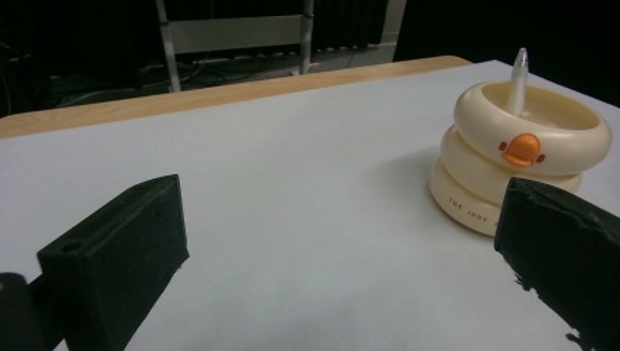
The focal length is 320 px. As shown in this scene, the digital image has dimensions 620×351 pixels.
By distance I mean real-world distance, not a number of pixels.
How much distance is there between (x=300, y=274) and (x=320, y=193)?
84mm

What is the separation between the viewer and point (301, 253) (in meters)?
0.230

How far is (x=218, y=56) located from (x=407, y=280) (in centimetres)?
210.8

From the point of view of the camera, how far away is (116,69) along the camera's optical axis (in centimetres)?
149.3

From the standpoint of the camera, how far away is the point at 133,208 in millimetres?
68

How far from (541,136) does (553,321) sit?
11.9cm

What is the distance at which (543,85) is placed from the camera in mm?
541

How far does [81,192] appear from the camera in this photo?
10.17 inches

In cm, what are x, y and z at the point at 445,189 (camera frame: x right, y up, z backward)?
(11.3, -1.2, -26.1)

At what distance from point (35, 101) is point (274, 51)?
138.9cm

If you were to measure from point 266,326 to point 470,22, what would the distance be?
1281 mm

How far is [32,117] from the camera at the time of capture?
1.232 ft

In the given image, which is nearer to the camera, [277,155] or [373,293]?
[373,293]

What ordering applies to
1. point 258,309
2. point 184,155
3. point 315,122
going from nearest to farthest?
point 258,309
point 184,155
point 315,122

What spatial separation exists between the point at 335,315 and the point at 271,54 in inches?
87.98

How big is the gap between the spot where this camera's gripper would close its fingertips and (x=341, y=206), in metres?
0.159

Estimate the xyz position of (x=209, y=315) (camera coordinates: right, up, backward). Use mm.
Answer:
(-59, -84, -189)

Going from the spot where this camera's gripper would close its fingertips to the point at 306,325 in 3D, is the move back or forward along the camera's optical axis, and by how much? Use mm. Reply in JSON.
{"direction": "forward", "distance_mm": 76}

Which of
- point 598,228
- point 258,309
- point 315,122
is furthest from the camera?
point 315,122

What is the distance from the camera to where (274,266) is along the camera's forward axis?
0.219 meters

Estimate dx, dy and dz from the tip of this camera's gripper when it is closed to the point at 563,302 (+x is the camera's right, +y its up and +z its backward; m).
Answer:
(0.045, -0.021, 0.044)

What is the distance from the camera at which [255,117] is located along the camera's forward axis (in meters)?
0.375

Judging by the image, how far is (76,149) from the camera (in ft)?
0.991

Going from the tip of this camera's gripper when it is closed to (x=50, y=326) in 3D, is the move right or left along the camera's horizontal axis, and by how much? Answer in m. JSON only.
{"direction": "left", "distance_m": 0.056}

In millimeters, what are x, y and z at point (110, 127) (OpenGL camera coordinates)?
(-211, 51, -335)

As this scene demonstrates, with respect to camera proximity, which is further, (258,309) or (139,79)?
(139,79)

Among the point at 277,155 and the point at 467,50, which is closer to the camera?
the point at 277,155
